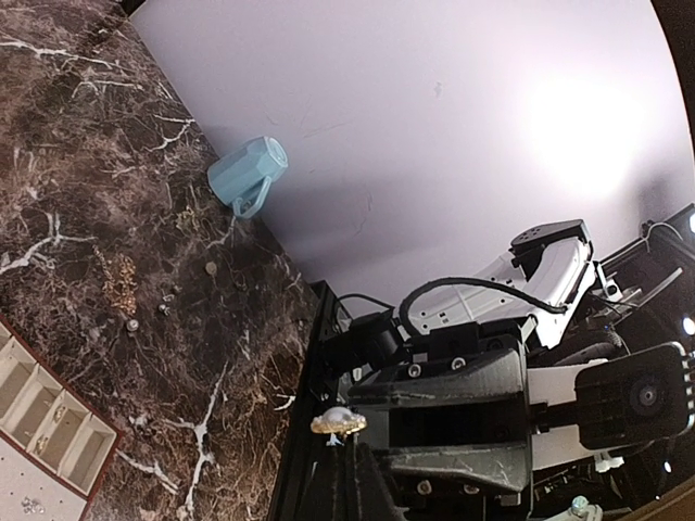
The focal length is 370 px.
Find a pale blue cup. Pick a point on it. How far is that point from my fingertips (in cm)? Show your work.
Where the fingertips would meet: pixel (347, 459), depth ≈ 9.2 cm
Pale blue cup: pixel (242, 176), depth ≈ 53.0 cm
Ahead = object depth − fingertip depth = 53.0 − 9.2 = 43.8 cm
Right of the fingertips ≈ -14.4 cm
Down from the fingertips ≈ -18.1 cm
Distance = √(ahead² + right² + down²) = √(43.8² + (-14.4)² + (-18.1)²) = 49.5 cm
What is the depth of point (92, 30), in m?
0.397
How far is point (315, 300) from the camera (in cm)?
70.0
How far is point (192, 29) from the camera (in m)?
0.584
